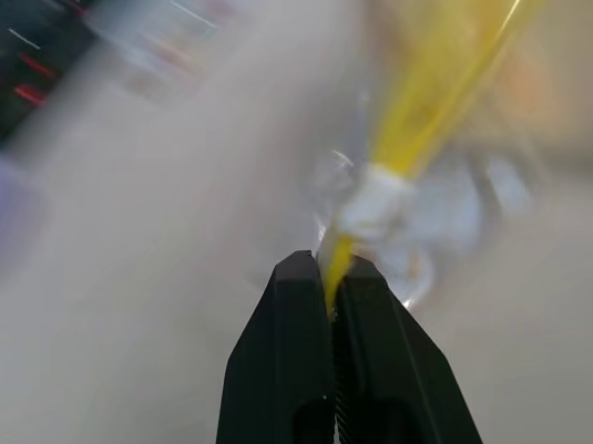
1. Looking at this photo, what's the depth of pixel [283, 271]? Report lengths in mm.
81
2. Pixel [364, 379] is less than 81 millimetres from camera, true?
Yes
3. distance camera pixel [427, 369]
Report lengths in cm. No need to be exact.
7
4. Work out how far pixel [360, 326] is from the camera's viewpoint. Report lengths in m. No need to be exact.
0.07
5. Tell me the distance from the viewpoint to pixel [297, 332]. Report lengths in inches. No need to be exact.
3
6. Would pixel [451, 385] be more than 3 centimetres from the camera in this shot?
Yes
